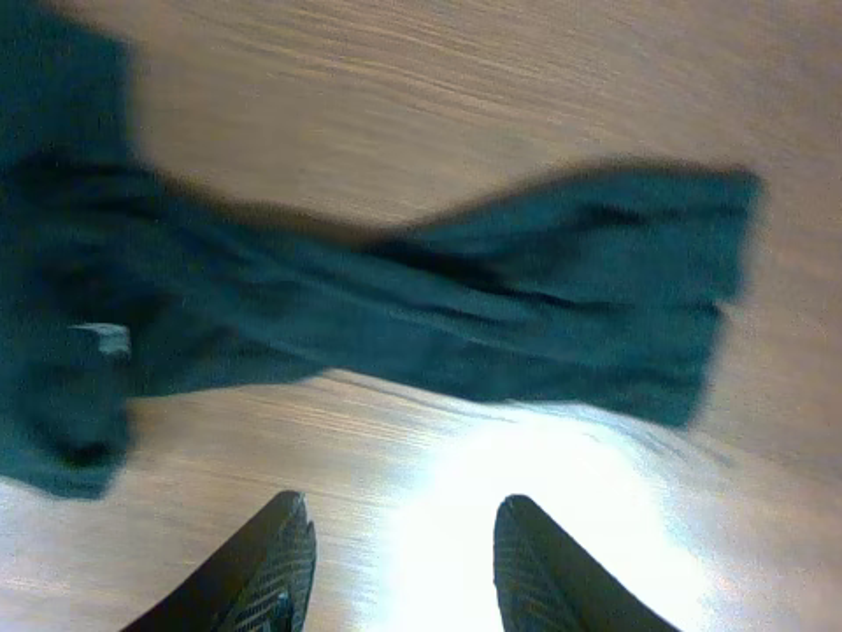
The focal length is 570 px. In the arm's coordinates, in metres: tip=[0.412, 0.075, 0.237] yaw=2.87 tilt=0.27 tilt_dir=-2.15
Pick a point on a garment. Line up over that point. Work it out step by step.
Garment: pixel (30, 253)
Going straight down, the gripper lands at: (369, 306)
Gap right in the image ≈ -0.178 m
Gap up in the image ≈ 0.029 m
Image right, in the arm's axes = (cos(yaw), sin(yaw)) = (cos(2.87), sin(2.87)) = (-0.963, 0.268)
Image up, in the arm's axes = (-sin(yaw), cos(yaw)) = (-0.268, -0.963)
Move = gap right × image right + gap up × image up = -0.178 × (-0.963, 0.268) + 0.029 × (-0.268, -0.963) = (0.164, -0.076) m
Goal = tip + move = (0.412, 0.075) + (0.164, -0.076) = (0.576, -0.001) m
Distance to move = √(0.164² + (-0.076)²) = 0.181 m
Lined up to begin with (within 0.02 m)? 0.181 ≥ 0.02, so no
